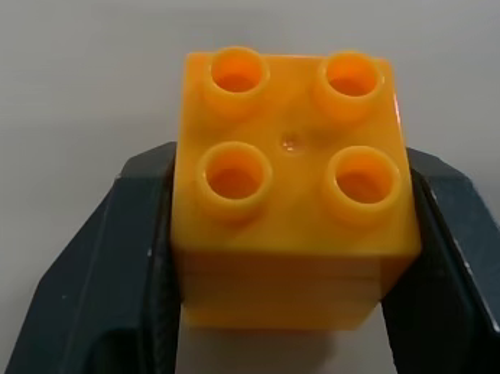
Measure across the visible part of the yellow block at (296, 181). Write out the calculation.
Real size ≈ 4.0 cm
Endpoints: (296, 57), (296, 328)
Size in the image = 328 - 57 = 271 px
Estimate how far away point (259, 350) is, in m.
0.085
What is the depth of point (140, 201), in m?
0.073
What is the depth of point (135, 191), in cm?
7.5
